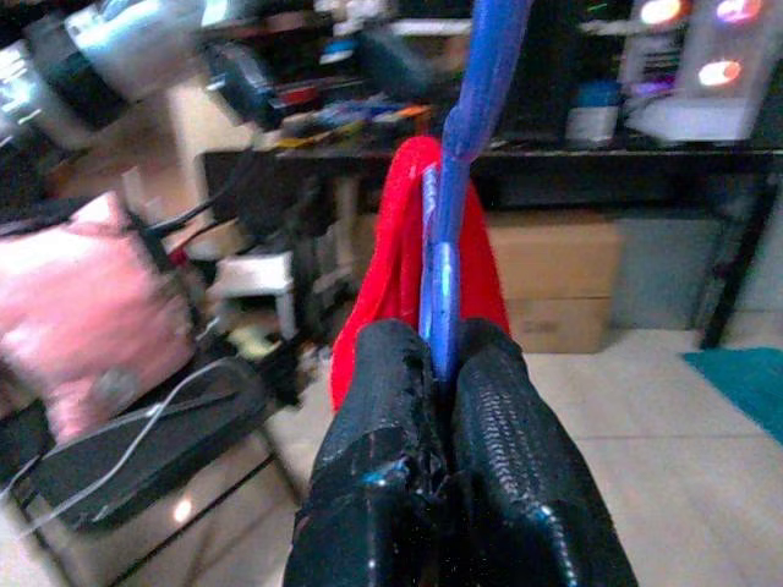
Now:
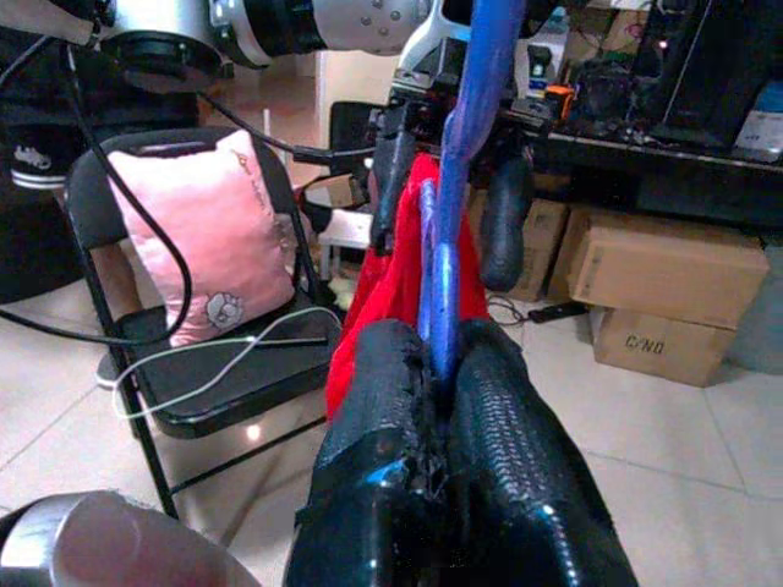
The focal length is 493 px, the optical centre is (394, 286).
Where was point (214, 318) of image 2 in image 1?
[105, 400]
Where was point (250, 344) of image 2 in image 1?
[152, 416]
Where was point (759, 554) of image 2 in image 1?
[668, 487]
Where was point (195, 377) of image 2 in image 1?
[97, 466]
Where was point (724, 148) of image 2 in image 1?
[559, 142]
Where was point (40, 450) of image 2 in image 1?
out of view
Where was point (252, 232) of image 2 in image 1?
[133, 299]
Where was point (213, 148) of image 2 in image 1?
[74, 219]
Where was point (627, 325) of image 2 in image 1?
[521, 313]
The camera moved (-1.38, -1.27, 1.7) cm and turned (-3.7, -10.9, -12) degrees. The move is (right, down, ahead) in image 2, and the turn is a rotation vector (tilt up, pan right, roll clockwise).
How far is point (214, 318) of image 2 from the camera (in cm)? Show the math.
Match in image 1: (105, 400)
Lens distortion: small
With the camera's turn undone = (105, 400) rotated by (3.7, 10.9, 12) degrees = (209, 312)
Parallax in y = 312 − 318 = -6 px, too small to triangulate
Depth by eye ≈ 91.5 cm
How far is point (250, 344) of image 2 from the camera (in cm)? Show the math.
Match in image 1: (152, 416)
Lens distortion: small
With the camera's turn undone = (152, 416) rotated by (3.7, 10.9, 12) degrees = (245, 335)
Parallax in y = 335 − 344 = -9 px, too small to triangulate
Depth by eye ≈ 92.3 cm
